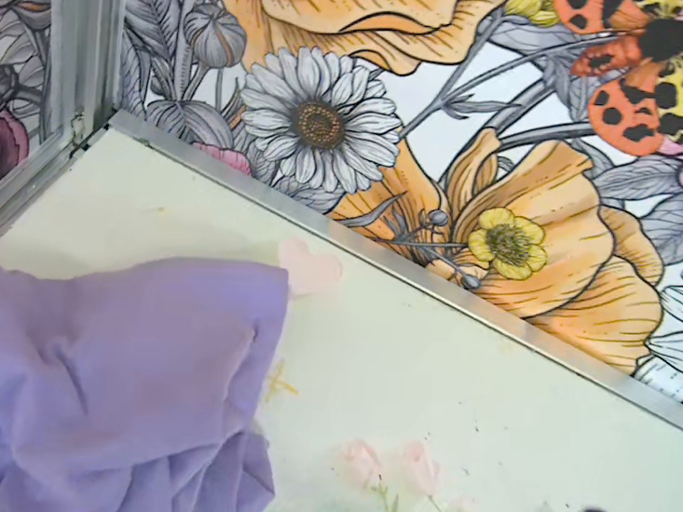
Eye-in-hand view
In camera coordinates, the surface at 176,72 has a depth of 49.0 cm.
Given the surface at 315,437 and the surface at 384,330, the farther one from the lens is the surface at 384,330.
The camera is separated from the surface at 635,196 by 43.8 cm.
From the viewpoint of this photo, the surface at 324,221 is 52.6 cm away.
